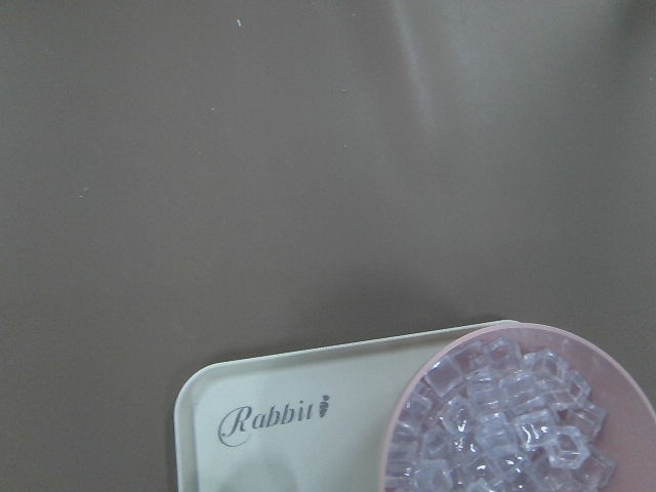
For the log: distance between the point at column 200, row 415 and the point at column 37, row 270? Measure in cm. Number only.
17.0
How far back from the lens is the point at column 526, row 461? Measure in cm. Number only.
34.8
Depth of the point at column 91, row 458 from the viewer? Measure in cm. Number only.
34.6
